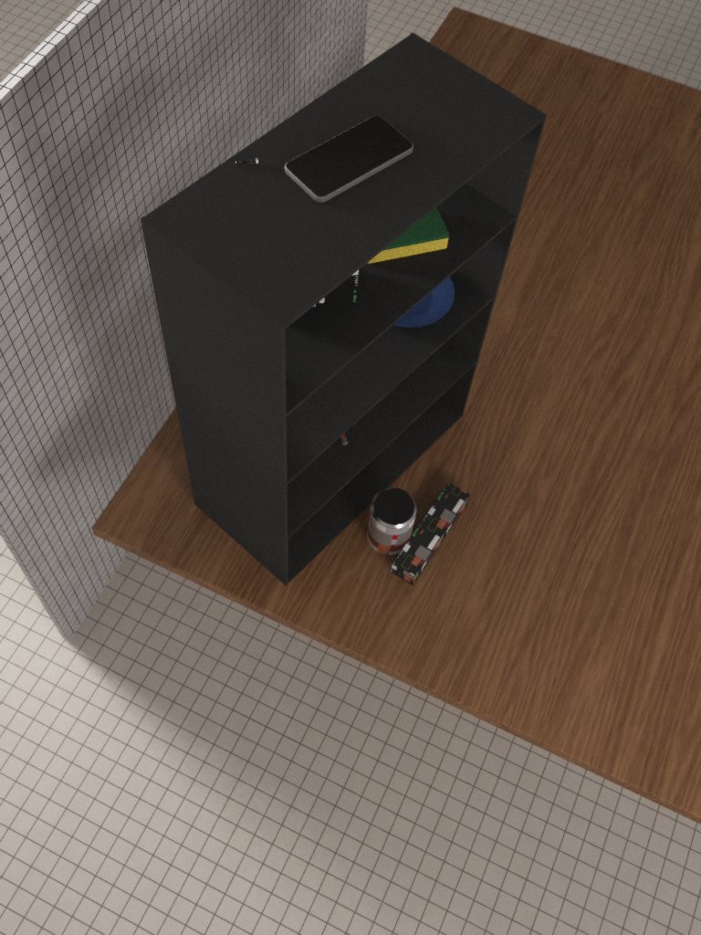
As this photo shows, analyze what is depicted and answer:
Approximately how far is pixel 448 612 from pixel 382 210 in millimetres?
732

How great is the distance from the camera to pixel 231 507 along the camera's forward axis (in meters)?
1.52

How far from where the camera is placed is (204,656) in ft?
7.78

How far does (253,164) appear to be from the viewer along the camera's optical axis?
1.12m

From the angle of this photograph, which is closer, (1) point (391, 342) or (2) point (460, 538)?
(1) point (391, 342)

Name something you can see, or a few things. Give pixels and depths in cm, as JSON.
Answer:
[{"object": "box", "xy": [430, 533], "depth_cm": 160.9}]

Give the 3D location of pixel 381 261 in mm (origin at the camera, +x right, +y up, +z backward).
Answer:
(41, 273, -1278)

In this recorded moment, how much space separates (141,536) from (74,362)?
41.4 centimetres

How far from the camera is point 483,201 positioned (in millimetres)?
1343

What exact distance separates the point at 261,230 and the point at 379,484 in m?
0.70

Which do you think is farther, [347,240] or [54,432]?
[54,432]

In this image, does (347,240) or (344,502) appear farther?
(344,502)

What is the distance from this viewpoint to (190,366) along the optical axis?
1.25 metres

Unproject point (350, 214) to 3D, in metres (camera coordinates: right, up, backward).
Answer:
(0.001, 0.286, -1.087)

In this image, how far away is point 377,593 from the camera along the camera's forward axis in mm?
1592

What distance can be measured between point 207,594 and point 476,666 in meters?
1.07

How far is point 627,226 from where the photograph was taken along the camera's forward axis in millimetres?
2038

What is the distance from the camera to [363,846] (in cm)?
217.1
